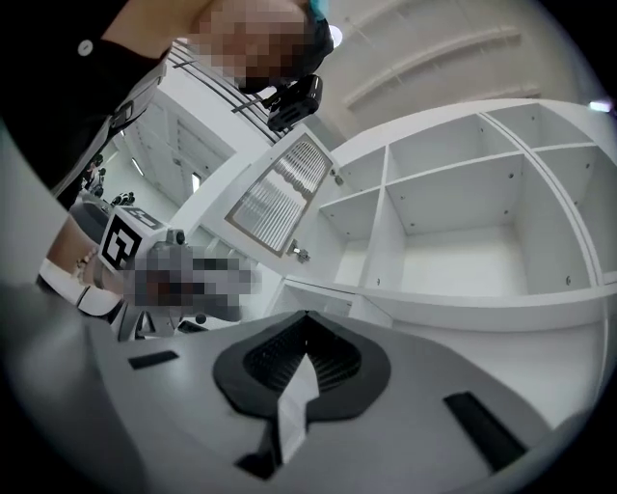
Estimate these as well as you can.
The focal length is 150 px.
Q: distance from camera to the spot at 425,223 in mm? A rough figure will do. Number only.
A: 420
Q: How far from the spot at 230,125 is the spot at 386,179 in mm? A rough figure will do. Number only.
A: 2001
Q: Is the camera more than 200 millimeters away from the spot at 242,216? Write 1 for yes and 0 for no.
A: 1
